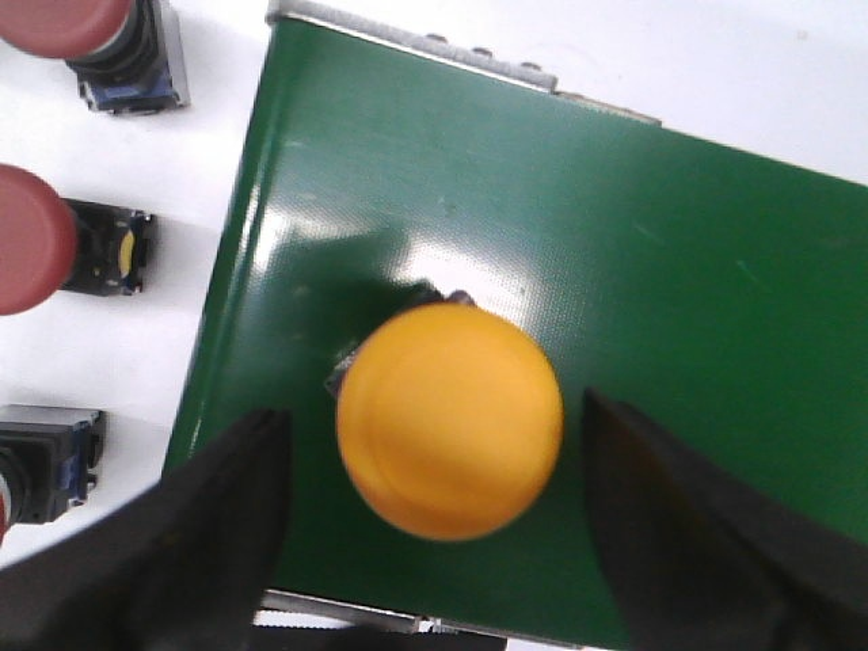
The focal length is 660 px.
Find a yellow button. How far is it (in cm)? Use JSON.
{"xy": [450, 406], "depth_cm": 11.8}
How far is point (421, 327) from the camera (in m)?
0.122
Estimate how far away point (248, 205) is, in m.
0.180
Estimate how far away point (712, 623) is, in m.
0.082
